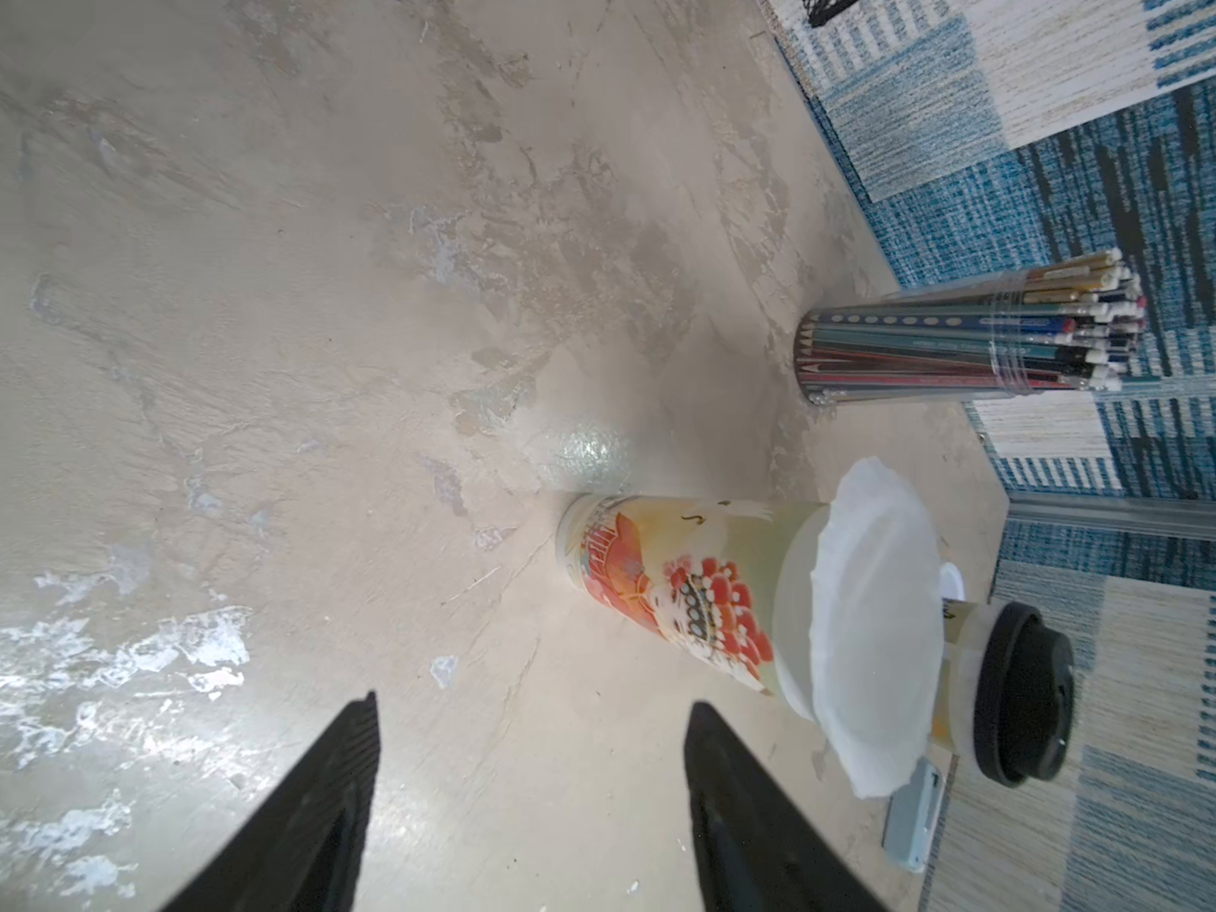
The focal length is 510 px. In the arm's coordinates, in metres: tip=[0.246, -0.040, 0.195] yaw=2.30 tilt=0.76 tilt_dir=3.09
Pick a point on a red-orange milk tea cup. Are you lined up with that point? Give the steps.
Red-orange milk tea cup: pixel (682, 600)
Going straight down, the gripper lands at: (324, 568)
Offset right in the picture ≈ 0.124 m
Offset up in the picture ≈ -0.009 m
Picture right, in the arm's axes = (cos(yaw), sin(yaw)) = (cos(2.30), sin(2.30)) = (-0.666, 0.746)
Picture up, in the arm's axes = (-sin(yaw), cos(yaw)) = (-0.746, -0.666)
Move = offset right · picture right + offset up · picture up = 0.124 · (-0.666, 0.746) + (-0.009) · (-0.746, -0.666) = (-0.076, 0.098) m
New position = tip + move = (0.246, -0.040) + (-0.076, 0.098) = (0.170, 0.058) m
Length of the move = √((-0.076)² + 0.098²) = 0.124 m
Lined up (within 0.02 m)? 0.124 ≥ 0.02, so no
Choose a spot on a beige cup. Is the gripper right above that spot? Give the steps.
Beige cup: pixel (959, 664)
Going straight down, the gripper lands at: (324, 568)
Offset right in the picture ≈ 0.278 m
Offset up in the picture ≈ -0.051 m
Picture right, in the arm's axes = (cos(yaw), sin(yaw)) = (cos(2.30), sin(2.30)) = (-0.666, 0.746)
Picture up, in the arm's axes = (-sin(yaw), cos(yaw)) = (-0.746, -0.666)
Move = offset right · picture right + offset up · picture up = 0.278 · (-0.666, 0.746) + (-0.051) · (-0.746, -0.666) = (-0.147, 0.241) m
New position = tip + move = (0.246, -0.040) + (-0.147, 0.241) = (0.099, 0.201) m
Length of the move = √((-0.147)² + 0.241²) = 0.282 m
Lined up (within 0.02 m)? 0.282 ≥ 0.02, so no
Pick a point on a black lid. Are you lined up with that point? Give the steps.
Black lid: pixel (1021, 695)
Going straight down, the gripper lands at: (324, 568)
Offset right in the picture ≈ 0.285 m
Offset up in the picture ≈ -0.059 m
Picture right, in the arm's axes = (cos(yaw), sin(yaw)) = (cos(2.30), sin(2.30)) = (-0.666, 0.746)
Picture up, in the arm's axes = (-sin(yaw), cos(yaw)) = (-0.746, -0.666)
Move = offset right · picture right + offset up · picture up = 0.285 · (-0.666, 0.746) + (-0.059) · (-0.746, -0.666) = (-0.146, 0.252) m
New position = tip + move = (0.246, -0.040) + (-0.146, 0.252) = (0.100, 0.212) m
Length of the move = √((-0.146)² + 0.252²) = 0.291 m
Lined up (within 0.02 m)? 0.291 ≥ 0.02, so no
